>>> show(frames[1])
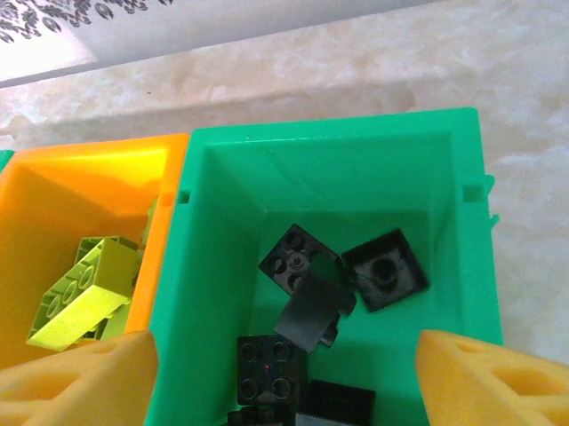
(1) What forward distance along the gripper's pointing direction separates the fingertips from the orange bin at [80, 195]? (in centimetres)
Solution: 13.9 cm
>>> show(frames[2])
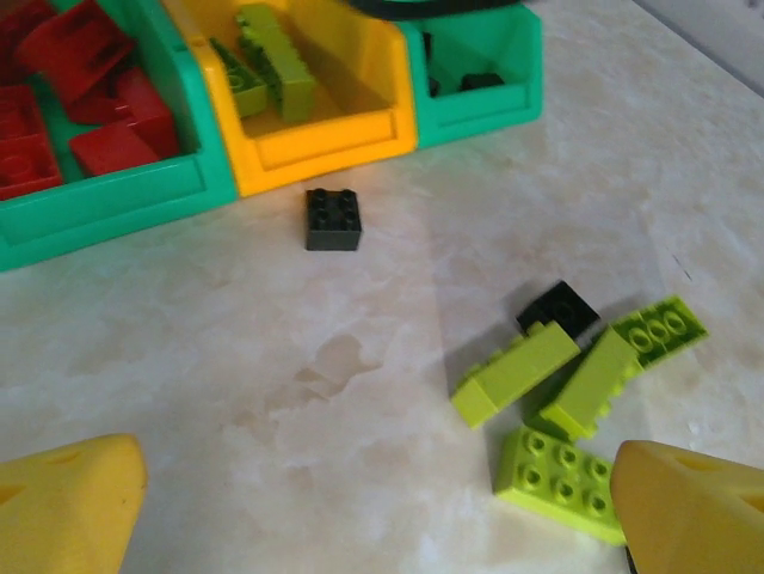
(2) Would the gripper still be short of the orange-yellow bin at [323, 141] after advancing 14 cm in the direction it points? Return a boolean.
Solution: true
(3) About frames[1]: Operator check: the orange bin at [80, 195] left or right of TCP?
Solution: left
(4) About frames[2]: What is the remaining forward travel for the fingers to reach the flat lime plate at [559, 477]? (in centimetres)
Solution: 8.8 cm
